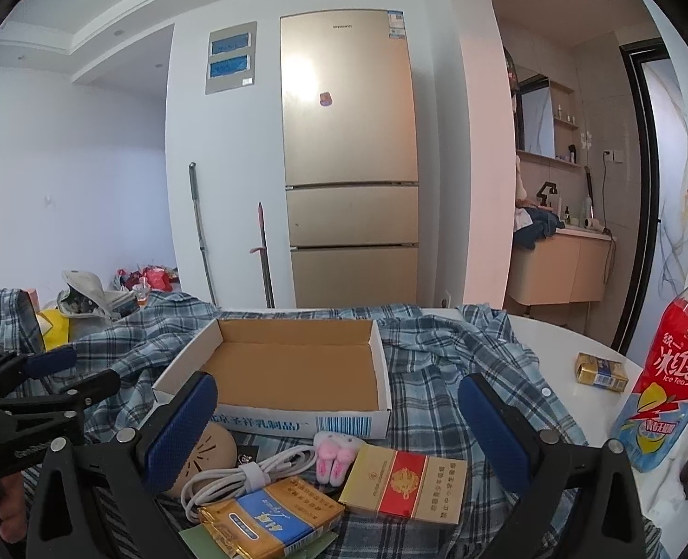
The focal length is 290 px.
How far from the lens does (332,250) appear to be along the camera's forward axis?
1.140 metres

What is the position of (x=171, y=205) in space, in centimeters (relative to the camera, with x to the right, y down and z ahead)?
(-112.8, -50.1, 158.6)

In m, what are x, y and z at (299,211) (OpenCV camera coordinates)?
(-0.175, -0.270, 1.097)

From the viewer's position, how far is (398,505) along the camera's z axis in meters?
0.149

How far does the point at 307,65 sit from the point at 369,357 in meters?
1.110

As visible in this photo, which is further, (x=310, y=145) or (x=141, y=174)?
(x=141, y=174)

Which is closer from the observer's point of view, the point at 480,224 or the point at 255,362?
the point at 255,362

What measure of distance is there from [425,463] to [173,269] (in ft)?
12.063

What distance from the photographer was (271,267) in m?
1.705

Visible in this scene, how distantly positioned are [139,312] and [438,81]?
1725 mm

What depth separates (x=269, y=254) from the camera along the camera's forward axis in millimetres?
1681

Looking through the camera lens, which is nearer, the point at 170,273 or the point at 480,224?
the point at 480,224

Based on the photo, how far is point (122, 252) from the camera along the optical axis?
94.05 inches

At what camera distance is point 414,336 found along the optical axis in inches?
16.07

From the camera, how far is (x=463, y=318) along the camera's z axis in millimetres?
477

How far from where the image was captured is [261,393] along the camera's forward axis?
0.301m

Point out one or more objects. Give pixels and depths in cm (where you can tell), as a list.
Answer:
- small gold pack (602,371)
- coiled white cable (244,478)
- gold-and-blue pack (267,520): 12.6 cm
- small pink plush (335,455): 19.8 cm
- white table (560,339): 37.7 cm
- fridge (351,167): 103.7 cm

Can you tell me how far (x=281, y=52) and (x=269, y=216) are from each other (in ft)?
3.099
